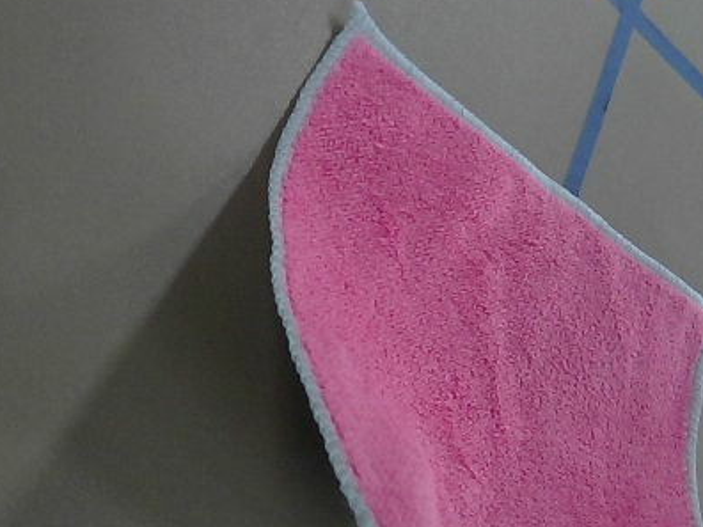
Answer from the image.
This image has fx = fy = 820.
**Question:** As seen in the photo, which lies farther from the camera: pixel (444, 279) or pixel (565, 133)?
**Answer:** Pixel (565, 133).

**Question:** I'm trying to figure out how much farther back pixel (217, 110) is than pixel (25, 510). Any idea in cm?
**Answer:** 3.6 cm.

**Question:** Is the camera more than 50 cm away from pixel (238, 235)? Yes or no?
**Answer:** No.

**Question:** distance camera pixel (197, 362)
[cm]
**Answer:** 25.4 cm.

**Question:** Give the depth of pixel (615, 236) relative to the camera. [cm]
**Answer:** 36.0 cm.

